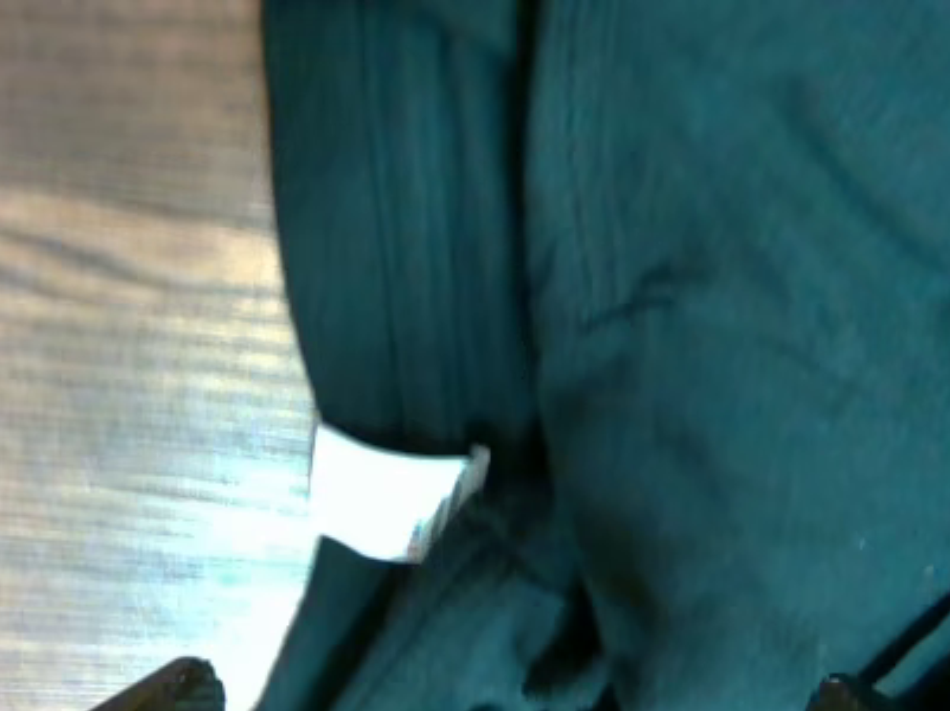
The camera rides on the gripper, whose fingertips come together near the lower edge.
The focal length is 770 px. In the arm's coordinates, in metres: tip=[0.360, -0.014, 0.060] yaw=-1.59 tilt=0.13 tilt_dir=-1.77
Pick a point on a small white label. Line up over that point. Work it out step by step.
Small white label: at (387, 496)
Spot straight below the gripper: (471, 440)
Error right in the picture ≈ -0.018 m
Error up in the picture ≈ -0.011 m
Picture right, in the arm's axes = (cos(yaw), sin(yaw)) = (cos(-1.59), sin(-1.59)) = (-0.019, -1.000)
Picture up, in the arm's axes = (-sin(yaw), cos(yaw)) = (1.000, -0.019)
Move = error right × picture right + error up × picture up = -0.018 × (-0.019, -1.000) + (-0.011) × (1.000, -0.019) = (-0.011, 0.018) m
Goal = tip + move = (0.360, -0.014) + (-0.011, 0.018) = (0.349, 0.004) m
Distance to move = √((-0.011)² + 0.018²) = 0.021 m
Lined up before the move (within 0.02 m)? 0.021 ≥ 0.02, so no
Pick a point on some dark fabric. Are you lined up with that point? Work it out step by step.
Dark fabric: at (809, 264)
Spot straight below the gripper: (471, 440)
Error right in the picture ≈ 0.063 m
Error up in the picture ≈ 0.036 m
Picture right, in the arm's axes = (cos(yaw), sin(yaw)) = (cos(-1.59), sin(-1.59)) = (-0.019, -1.000)
Picture up, in the arm's axes = (-sin(yaw), cos(yaw)) = (1.000, -0.019)
Move = error right × picture right + error up × picture up = 0.063 × (-0.019, -1.000) + 0.036 × (1.000, -0.019) = (0.035, -0.064) m
Goal = tip + move = (0.360, -0.014) + (0.035, -0.064) = (0.395, -0.078) m
Distance to move = √(0.035² + (-0.064)²) = 0.073 m
Lined up (within 0.02 m)? 0.073 ≥ 0.02, so no
